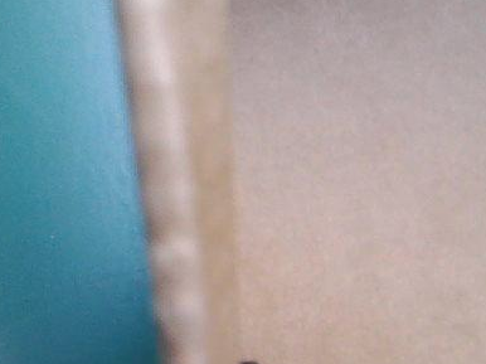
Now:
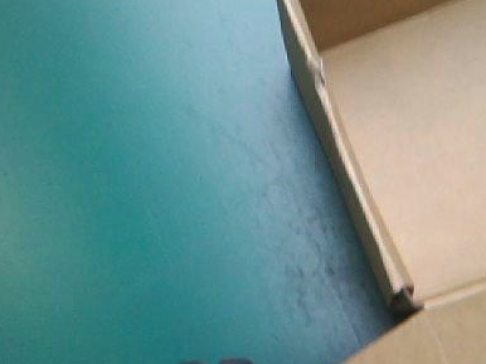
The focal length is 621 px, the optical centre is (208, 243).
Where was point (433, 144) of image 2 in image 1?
[343, 265]
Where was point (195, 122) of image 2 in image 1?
[40, 148]
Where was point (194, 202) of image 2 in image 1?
[17, 264]
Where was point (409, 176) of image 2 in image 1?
[305, 302]
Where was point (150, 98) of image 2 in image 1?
out of view
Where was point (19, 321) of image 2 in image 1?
out of view
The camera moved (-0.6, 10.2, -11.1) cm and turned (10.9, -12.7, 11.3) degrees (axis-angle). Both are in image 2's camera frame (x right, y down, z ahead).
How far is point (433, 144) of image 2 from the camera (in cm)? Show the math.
Match in image 1: (343, 265)
Lens distortion: small
With the camera's turn undone = (343, 265) rotated by (-10.9, 12.7, -11.3) degrees = (516, 347)
Parallax in y = 347 - 144 = 203 px
Pixels from centre = 347 - 243 = 104 px
Depth = (focal length * move down - pixels from centre * move ahead) / parallax = (621 * 10.2 - 104 * (-11.1)) / 203 = (6334.2 - (-1154.4)) / 203 = 7488.6 / 203 = 36.9 cm
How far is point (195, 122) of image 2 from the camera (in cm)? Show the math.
Match in image 1: (40, 148)
Lens distortion: small
With the camera's turn undone = (40, 148) rotated by (-10.9, 12.7, -11.3) degrees = (179, 288)
Parallax in y = 288 - 122 = 166 px
Pixels from centre = 288 - 243 = 45 px
Depth = (focal length * move down - pixels from centre * move ahead) / parallax = (621 * 10.2 - 45 * (-11.1)) / 166 = (6334.2 - (-499.5)) / 166 = 6833.7 / 166 = 41.2 cm
